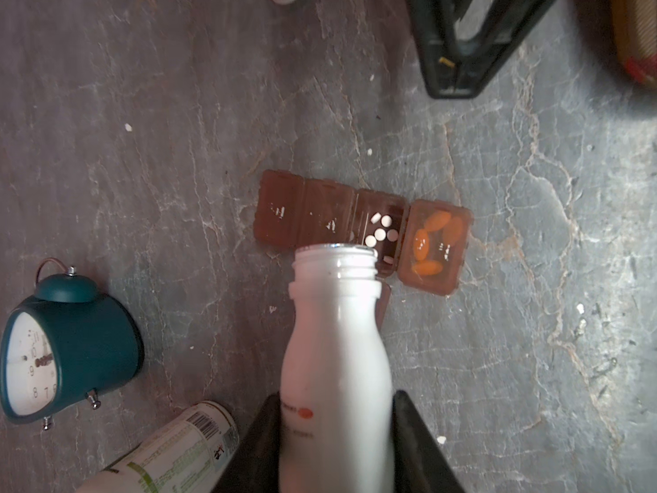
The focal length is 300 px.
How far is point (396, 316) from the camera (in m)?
0.171
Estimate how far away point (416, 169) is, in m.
0.164
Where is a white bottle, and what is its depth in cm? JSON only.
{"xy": [337, 466], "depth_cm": 7.3}
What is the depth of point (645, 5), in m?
0.107
